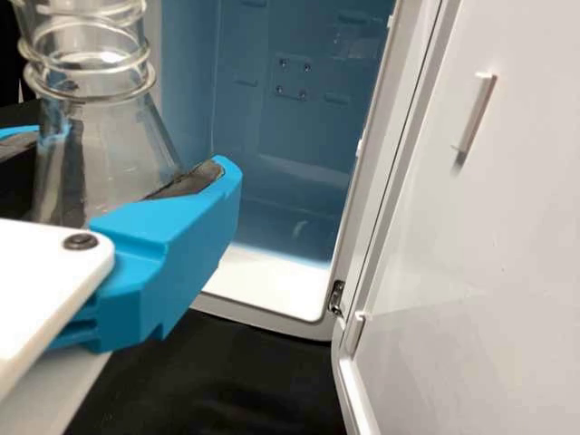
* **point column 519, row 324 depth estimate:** 142 millimetres.
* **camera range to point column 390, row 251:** 253 millimetres.
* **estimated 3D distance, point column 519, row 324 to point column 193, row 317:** 297 millimetres.
